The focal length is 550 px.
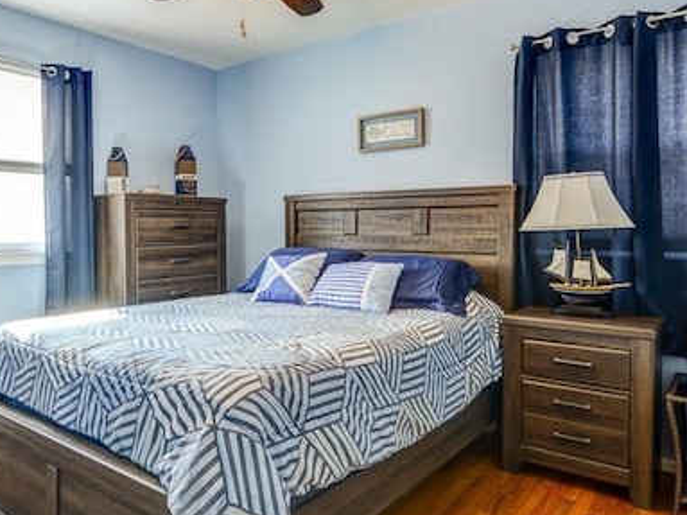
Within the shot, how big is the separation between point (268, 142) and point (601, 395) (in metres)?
2.91

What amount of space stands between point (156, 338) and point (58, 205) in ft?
6.12

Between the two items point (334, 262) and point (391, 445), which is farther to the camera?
point (334, 262)

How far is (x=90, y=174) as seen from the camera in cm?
360

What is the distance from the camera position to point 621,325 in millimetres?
2535

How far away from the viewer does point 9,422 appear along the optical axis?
194 centimetres

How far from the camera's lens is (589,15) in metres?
3.00

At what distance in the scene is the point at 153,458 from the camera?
1.53m

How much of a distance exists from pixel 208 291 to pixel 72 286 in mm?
963

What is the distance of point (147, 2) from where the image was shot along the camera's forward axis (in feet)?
10.5

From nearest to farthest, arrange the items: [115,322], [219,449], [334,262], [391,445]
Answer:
[219,449], [391,445], [115,322], [334,262]

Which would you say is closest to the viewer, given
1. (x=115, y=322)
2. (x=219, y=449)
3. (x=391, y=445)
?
(x=219, y=449)

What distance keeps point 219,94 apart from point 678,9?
10.8 feet

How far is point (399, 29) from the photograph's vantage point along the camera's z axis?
3.64 m

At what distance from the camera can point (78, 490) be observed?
1735 mm

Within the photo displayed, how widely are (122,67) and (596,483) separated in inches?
153

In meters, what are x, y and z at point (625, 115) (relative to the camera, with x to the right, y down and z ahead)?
(1.37, -0.70, 2.80)

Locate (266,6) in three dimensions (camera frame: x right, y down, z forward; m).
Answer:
(-0.48, -1.55, 3.33)

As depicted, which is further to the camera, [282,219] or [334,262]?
[282,219]

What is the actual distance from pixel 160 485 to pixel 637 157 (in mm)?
2540

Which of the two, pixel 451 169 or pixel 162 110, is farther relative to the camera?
pixel 162 110

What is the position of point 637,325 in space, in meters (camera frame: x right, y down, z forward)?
(1.27, 0.29, 2.52)

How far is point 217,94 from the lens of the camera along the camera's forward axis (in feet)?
15.3
